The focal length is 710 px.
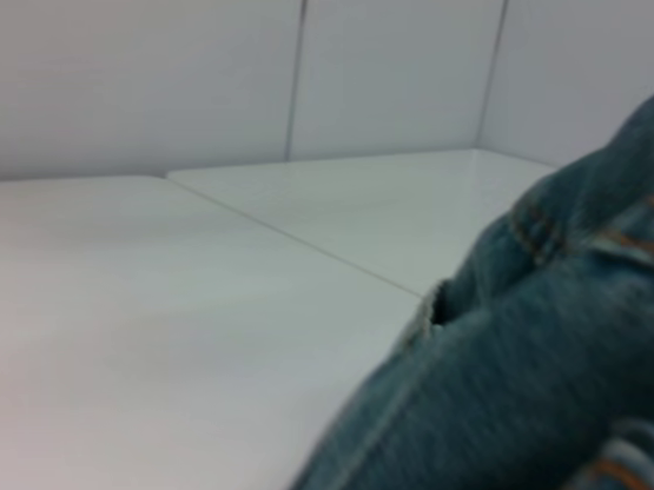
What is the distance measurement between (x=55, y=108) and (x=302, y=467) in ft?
1.63

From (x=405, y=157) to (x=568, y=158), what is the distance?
229mm

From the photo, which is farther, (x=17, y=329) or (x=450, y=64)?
(x=450, y=64)

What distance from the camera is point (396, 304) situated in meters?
0.48

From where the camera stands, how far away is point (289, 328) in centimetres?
42.3

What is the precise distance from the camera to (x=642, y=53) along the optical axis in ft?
3.00

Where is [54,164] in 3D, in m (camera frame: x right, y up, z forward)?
(-0.261, 0.077, 0.687)

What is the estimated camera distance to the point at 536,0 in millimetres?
1007

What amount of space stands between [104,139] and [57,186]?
0.08 m

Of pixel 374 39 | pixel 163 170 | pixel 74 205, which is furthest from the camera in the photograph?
pixel 374 39

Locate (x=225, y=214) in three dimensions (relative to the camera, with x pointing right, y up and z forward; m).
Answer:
(-0.090, 0.027, 0.633)

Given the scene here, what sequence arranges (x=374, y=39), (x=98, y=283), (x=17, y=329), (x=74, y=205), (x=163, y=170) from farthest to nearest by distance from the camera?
(x=374, y=39) > (x=163, y=170) > (x=74, y=205) > (x=98, y=283) > (x=17, y=329)

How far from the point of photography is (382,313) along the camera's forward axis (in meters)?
0.46

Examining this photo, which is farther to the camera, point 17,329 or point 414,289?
point 414,289

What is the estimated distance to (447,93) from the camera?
1.03 m

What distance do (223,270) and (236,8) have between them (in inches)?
14.72

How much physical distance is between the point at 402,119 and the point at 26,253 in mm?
613

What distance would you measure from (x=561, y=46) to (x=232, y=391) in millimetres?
820

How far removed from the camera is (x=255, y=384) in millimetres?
355

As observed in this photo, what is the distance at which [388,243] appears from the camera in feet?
2.01

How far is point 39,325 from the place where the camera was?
387 mm

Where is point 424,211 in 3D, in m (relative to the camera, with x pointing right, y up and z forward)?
(0.101, 0.035, 0.734)
